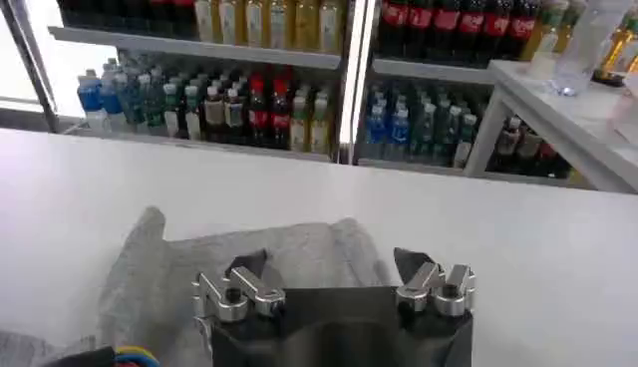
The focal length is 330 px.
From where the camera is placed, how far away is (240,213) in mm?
257

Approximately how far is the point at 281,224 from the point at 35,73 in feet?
3.880

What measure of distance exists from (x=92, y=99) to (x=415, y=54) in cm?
107.2

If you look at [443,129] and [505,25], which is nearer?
[505,25]

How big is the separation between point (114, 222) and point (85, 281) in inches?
2.10

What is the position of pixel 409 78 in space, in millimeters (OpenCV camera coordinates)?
(311, -400, 1186)

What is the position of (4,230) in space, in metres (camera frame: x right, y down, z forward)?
(-0.217, 0.028, 0.223)

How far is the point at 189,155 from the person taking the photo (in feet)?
1.051

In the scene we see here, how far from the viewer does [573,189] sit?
32.8 cm

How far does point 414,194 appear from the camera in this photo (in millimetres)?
298

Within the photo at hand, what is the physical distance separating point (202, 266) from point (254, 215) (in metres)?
0.059

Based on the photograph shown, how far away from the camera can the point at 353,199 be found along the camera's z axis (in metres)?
0.284

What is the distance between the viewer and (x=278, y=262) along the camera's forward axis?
22.0cm

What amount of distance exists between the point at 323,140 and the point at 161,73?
1.990 feet

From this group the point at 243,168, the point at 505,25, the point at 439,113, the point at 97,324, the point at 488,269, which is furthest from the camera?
the point at 439,113

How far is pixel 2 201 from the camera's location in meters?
0.245

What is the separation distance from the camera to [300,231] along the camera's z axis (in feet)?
0.804

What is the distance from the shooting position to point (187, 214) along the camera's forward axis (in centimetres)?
25.1

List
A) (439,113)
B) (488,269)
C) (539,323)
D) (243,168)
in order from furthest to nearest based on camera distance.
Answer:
(439,113), (243,168), (488,269), (539,323)

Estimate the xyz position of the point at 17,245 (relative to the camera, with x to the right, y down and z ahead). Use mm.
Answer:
(-199, 37, 213)

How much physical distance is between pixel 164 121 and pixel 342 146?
63.1 cm

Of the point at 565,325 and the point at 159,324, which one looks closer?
the point at 159,324

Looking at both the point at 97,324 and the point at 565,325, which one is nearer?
the point at 97,324
